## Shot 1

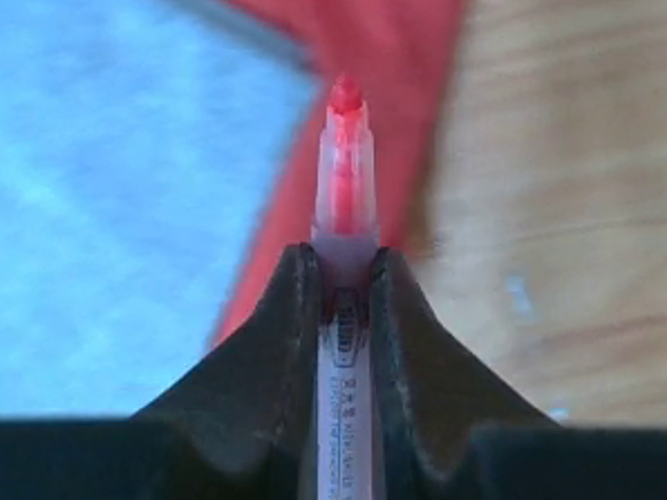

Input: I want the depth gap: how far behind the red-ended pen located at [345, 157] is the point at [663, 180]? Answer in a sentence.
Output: From the viewpoint, the point at [663, 180] is farther than the red-ended pen located at [345, 157] by approximately 0.077 m.
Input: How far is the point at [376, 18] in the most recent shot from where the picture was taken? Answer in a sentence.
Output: The point at [376, 18] in the most recent shot is at a depth of 0.205 m.
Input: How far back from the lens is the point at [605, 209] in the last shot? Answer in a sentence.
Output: The camera is separated from the point at [605, 209] in the last shot by 0.215 m.
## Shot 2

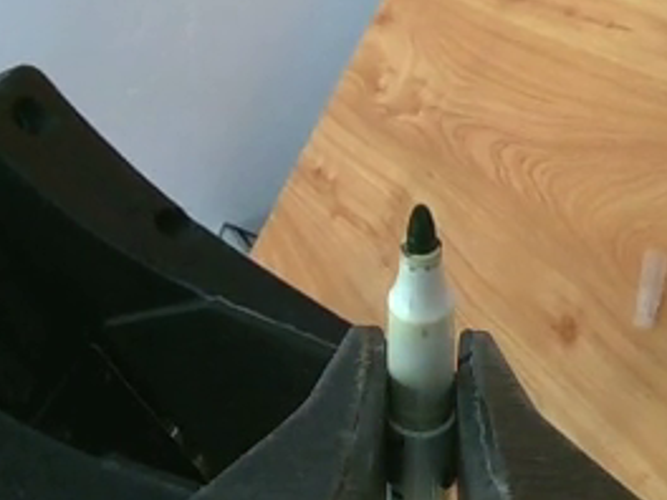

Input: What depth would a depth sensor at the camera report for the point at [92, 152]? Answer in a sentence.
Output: In camera coordinates, the point at [92, 152] has a depth of 0.187 m.
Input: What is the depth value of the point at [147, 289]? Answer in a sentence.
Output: The point at [147, 289] appears at a camera distance of 0.181 m.
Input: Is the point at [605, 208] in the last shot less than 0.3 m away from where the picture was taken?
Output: No.
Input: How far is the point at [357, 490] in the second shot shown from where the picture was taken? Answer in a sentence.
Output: The point at [357, 490] in the second shot shown lies at roughly 0.089 m from the camera.
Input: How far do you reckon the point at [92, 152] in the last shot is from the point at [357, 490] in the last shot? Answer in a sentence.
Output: The direct distance between the point at [92, 152] in the last shot and the point at [357, 490] in the last shot works out to 0.115 m.
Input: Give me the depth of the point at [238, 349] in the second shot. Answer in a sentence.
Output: The point at [238, 349] in the second shot lies at roughly 0.181 m from the camera.
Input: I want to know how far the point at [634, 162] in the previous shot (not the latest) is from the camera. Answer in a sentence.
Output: From the look of it, the point at [634, 162] in the previous shot (not the latest) is 0.209 m from the camera.
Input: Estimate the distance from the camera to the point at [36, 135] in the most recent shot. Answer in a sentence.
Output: Looking through the camera, the point at [36, 135] in the most recent shot is about 0.182 m away.
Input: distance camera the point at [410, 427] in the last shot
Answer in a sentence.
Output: The distance from the camera to the point at [410, 427] in the last shot comes out to 0.124 m.
